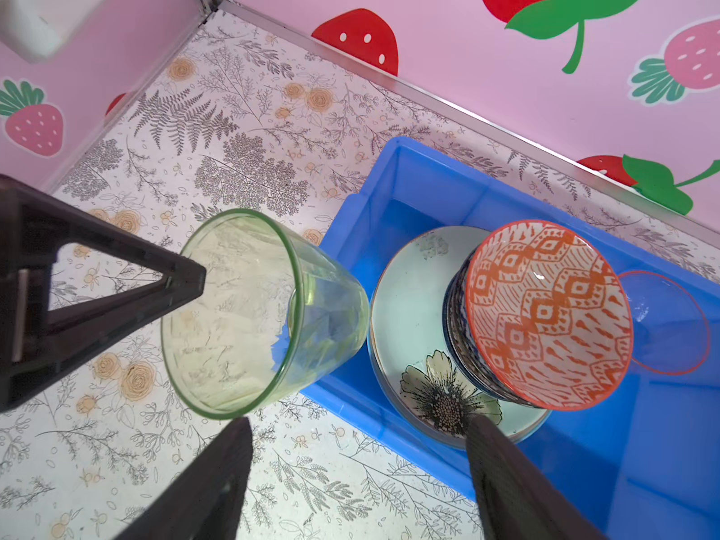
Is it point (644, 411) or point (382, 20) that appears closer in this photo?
point (644, 411)

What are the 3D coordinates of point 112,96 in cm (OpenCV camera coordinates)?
(-38.7, -25.4, 46.8)

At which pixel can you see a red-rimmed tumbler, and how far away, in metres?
(671, 327), 0.325 metres

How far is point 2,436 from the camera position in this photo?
32.5 cm

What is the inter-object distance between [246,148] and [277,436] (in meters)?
0.34

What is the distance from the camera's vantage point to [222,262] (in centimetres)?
16.0

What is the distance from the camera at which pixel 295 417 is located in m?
0.33

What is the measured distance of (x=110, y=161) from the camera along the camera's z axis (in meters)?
0.41

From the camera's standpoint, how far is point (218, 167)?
40.9 cm

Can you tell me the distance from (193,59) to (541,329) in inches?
22.44

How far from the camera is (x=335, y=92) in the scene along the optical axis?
44.1 centimetres

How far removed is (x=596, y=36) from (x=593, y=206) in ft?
0.59

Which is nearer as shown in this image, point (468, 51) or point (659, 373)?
point (659, 373)

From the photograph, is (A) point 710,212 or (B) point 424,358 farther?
(A) point 710,212

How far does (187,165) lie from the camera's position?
40.9cm

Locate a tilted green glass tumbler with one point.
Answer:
[255,317]

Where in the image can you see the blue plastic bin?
(690, 467)

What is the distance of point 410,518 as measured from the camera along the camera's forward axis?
1.006ft

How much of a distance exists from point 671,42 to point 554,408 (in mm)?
345

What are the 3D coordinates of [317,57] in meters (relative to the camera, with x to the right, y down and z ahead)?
(-0.064, -0.305, 0.457)
